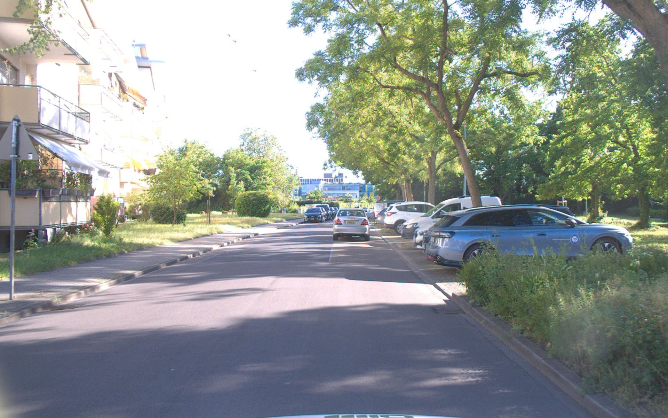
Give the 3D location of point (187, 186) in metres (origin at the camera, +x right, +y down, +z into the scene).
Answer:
(-9.61, -1.16, 35.57)

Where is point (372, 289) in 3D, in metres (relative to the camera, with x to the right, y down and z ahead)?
(0.67, 1.60, 11.24)

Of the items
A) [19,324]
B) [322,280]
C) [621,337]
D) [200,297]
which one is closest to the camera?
[621,337]

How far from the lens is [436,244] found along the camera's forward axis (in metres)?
13.7

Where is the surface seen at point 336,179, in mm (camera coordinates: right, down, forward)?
(-313, -2490, 56532)

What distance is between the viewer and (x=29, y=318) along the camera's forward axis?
8881mm

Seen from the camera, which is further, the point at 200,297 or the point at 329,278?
the point at 329,278

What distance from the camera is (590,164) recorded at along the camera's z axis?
35.1 m

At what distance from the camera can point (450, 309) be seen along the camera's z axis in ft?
30.8

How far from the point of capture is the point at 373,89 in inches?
979

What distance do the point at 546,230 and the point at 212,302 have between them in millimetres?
7891

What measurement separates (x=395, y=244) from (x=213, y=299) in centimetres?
1559

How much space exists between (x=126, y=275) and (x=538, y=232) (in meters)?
9.93

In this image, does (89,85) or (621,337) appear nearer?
(621,337)

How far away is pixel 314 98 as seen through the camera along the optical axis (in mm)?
25159

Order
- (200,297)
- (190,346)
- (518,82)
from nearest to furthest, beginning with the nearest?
1. (190,346)
2. (200,297)
3. (518,82)

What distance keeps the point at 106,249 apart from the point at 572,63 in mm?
14278

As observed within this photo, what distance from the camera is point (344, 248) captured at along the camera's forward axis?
2212cm

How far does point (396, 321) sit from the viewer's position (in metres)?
8.16

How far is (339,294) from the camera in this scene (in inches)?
416

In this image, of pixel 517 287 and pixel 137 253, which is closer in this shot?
pixel 517 287

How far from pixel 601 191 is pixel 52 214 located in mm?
33686

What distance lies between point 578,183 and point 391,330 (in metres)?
29.8
